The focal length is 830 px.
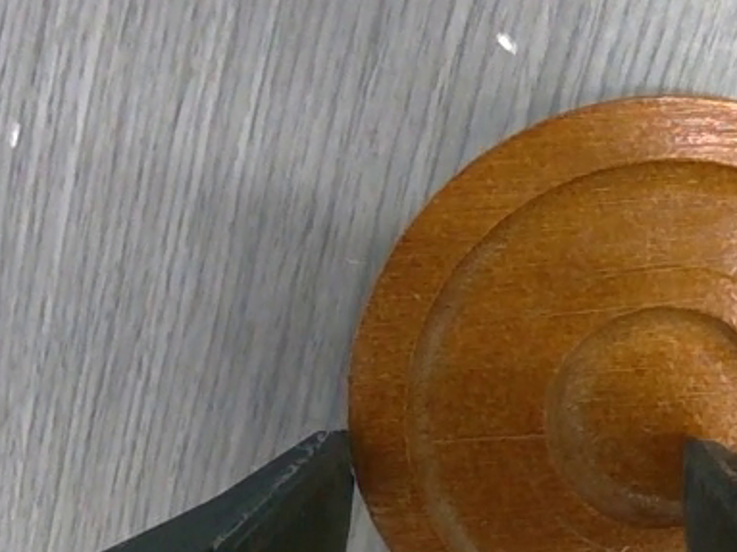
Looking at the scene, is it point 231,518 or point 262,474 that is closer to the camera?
point 231,518

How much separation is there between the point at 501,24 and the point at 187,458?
0.101 meters

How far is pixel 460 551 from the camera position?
5.84 inches

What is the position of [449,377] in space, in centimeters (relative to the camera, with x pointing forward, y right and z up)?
(14.5, 1.4, -1.8)

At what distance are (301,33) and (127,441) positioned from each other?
0.085m

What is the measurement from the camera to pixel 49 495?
0.178 meters

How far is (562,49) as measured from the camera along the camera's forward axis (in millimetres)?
142

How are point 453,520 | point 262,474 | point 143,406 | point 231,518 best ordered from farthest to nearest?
point 143,406 → point 453,520 → point 262,474 → point 231,518

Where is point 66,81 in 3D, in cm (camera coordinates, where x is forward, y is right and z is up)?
(16.4, -5.2, 3.4)

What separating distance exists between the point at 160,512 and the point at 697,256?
115 mm

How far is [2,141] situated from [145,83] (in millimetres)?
30

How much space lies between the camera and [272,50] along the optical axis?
6.07 inches

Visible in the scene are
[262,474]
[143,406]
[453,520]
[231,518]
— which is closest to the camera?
[231,518]

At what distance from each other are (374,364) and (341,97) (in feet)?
0.155

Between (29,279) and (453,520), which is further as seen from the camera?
(29,279)

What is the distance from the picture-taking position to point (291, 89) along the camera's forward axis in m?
0.154

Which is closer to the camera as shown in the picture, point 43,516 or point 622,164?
point 622,164

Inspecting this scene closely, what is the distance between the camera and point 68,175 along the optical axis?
0.167m

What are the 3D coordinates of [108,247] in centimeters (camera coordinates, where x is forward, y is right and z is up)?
(16.7, -4.7, 0.5)

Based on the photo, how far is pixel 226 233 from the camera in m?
0.161

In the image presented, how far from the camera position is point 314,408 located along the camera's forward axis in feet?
0.530

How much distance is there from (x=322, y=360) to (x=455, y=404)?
28 mm

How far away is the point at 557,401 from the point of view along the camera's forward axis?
14.1 cm
